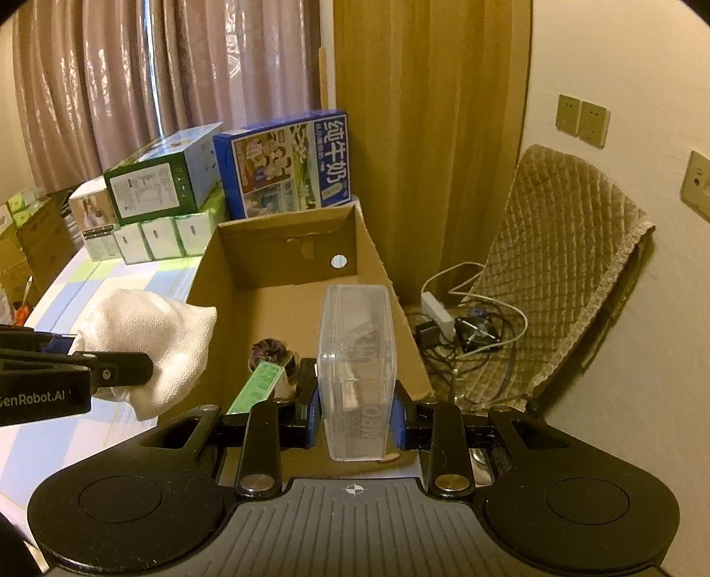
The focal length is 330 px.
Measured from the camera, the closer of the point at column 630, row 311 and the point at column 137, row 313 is the point at column 137, row 313.
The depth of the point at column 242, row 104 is 1270 mm.
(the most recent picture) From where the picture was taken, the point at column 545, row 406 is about 790 mm away.
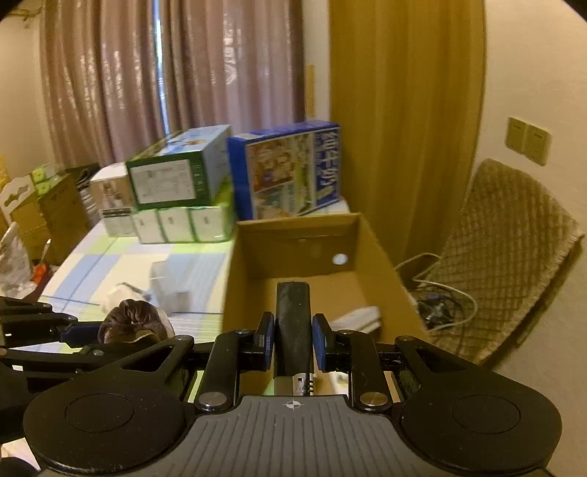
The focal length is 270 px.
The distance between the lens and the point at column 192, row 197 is 580 mm.
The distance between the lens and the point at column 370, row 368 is 71 mm.
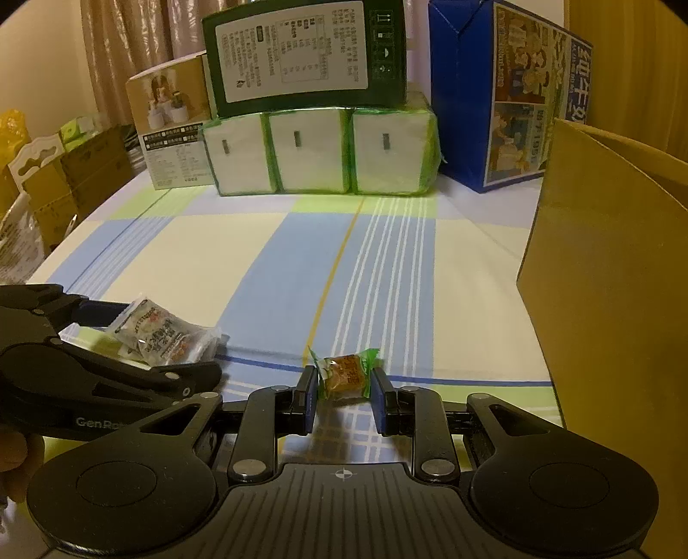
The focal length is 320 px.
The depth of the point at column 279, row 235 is 292 mm.
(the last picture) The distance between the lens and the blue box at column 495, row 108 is 265 mm.
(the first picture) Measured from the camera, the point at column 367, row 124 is 717 mm away.
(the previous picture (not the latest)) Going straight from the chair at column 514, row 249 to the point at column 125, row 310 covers 776 mm.
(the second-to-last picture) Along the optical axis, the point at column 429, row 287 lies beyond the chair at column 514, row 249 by 379 mm.
